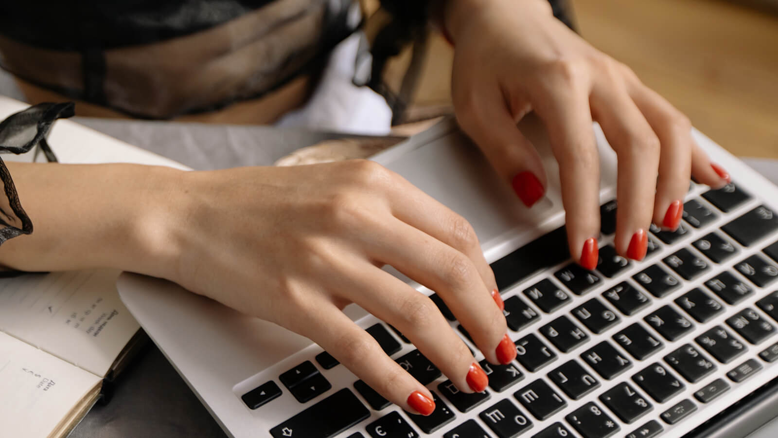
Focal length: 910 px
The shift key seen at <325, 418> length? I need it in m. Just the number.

0.042

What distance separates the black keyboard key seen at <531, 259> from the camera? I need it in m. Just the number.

0.462

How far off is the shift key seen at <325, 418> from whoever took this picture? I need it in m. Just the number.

0.397

